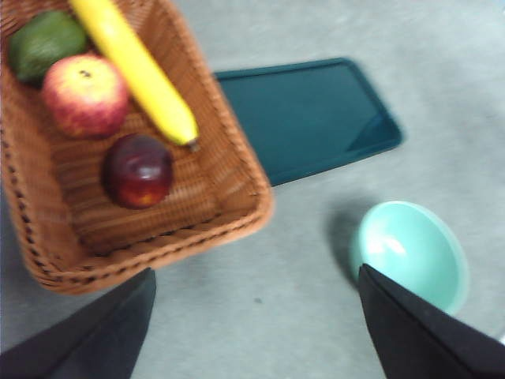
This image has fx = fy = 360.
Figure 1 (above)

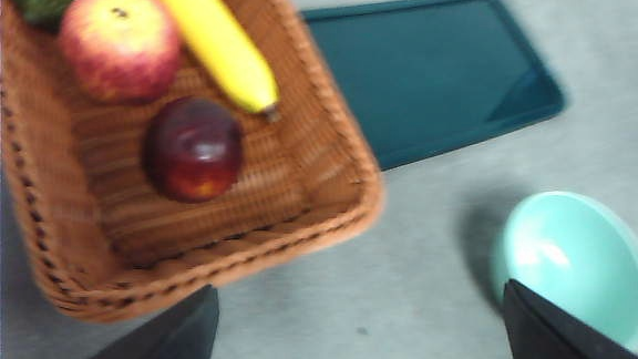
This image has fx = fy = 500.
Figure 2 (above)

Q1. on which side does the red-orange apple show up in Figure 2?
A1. left

